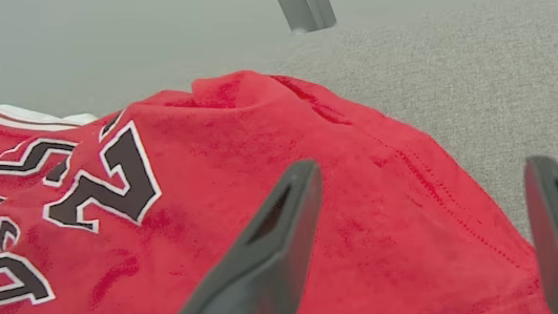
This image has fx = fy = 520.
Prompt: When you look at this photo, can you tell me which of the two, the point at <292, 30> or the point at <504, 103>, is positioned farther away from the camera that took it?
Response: The point at <292, 30>.

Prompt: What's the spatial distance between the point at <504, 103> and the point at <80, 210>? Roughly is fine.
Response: ~23 cm.

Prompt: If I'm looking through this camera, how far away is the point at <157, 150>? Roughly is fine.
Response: ~27 cm.

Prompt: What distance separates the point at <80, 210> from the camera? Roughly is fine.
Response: ~30 cm.

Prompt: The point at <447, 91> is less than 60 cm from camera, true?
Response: Yes.

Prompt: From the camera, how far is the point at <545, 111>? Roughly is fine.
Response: ~25 cm.

